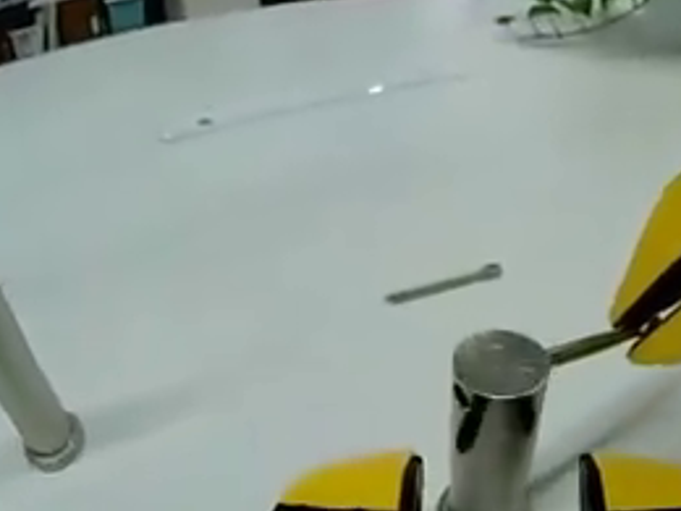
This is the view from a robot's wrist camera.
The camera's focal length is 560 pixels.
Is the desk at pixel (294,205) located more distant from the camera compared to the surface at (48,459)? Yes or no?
Yes.
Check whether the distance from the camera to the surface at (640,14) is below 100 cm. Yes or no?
Yes.
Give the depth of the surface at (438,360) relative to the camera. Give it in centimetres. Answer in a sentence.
The surface at (438,360) is at a depth of 19.7 cm.
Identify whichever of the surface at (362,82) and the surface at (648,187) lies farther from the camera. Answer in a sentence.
Comparing how far the surface at (362,82) and the surface at (648,187) are from the camera, the farther is the surface at (362,82).
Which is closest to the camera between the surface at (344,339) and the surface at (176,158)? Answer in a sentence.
In the depth comparison of the surface at (344,339) and the surface at (176,158), the closer one is the surface at (344,339).
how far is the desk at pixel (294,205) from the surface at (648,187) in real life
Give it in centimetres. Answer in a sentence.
Between the surface at (648,187) and the desk at pixel (294,205), the distance is 20.9 cm.
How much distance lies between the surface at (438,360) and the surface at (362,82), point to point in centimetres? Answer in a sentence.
From the surface at (438,360) to the surface at (362,82) it is 36.0 cm.
